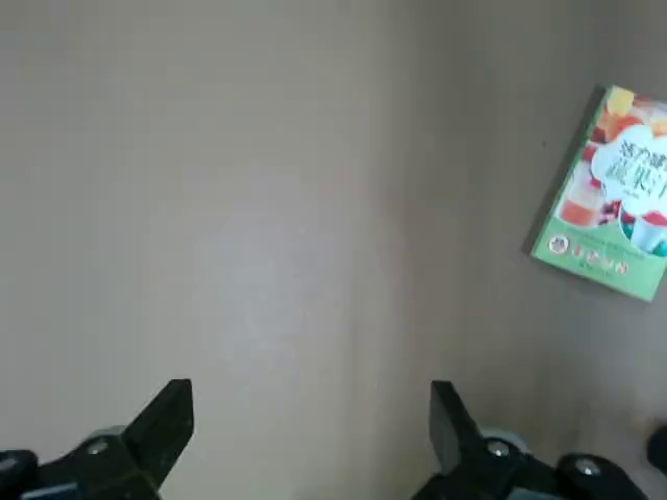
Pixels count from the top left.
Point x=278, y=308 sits 582 millimeters from the camera.
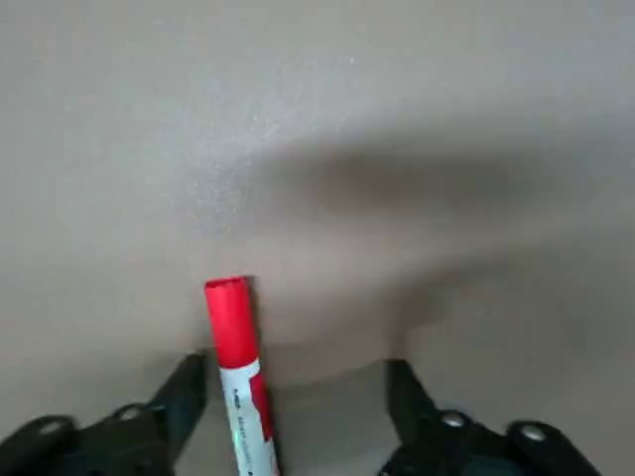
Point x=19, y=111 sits 137 millimeters from the camera.
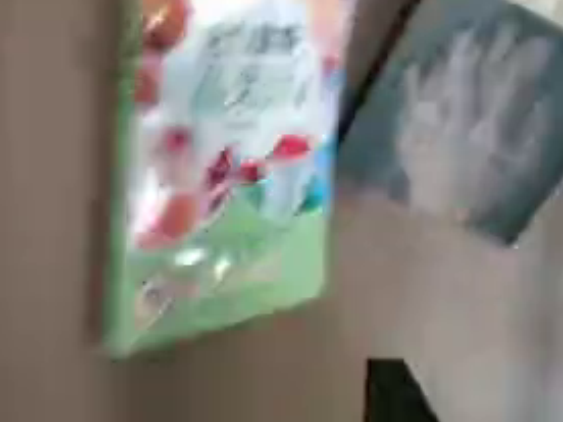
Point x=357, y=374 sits 678 millimeters from the camera.
